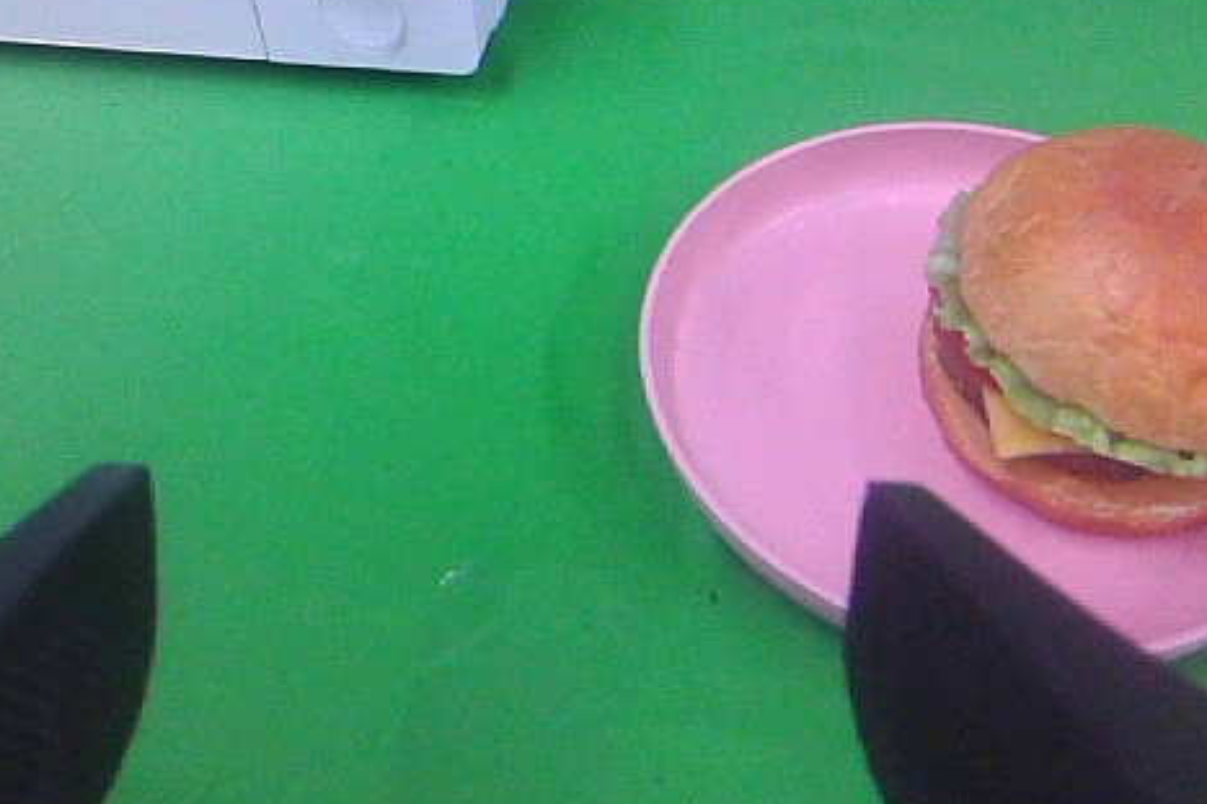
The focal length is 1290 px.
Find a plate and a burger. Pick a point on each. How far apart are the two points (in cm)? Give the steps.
Plate: at (787, 298), depth ≈ 45.2 cm
Burger: at (1130, 337), depth ≈ 32.2 cm
Gap across the image ≈ 5.7 cm
Depth gap = 45.2 - 32.2 = 13.0 cm
Straight-line distance = √(gap across the image² + depth gap²) = √(5.7² + 13.0²) = 14.2 cm
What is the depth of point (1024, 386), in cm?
35.0
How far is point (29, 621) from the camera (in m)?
0.09
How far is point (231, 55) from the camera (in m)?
0.55
